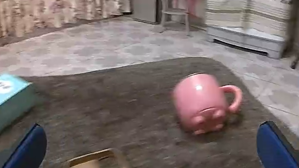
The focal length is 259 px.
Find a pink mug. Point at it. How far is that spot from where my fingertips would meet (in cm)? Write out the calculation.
Where the fingertips would meet: at (149, 121), depth: about 13.1 cm
Pink mug: at (202, 103), depth: about 35.2 cm
Ahead = object depth - fingertip depth = 35.2 - 13.1 = 22.1 cm
Right of the fingertips: about 7.3 cm
Down from the fingertips: about 3.4 cm
Total distance = sqrt(ahead^2 + right^2 + down^2) = sqrt(22.1^2 + 7.3^2 + 3.4^2) = 23.5 cm
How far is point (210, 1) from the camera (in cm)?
223.3
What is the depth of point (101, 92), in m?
0.459
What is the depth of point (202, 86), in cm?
37.0
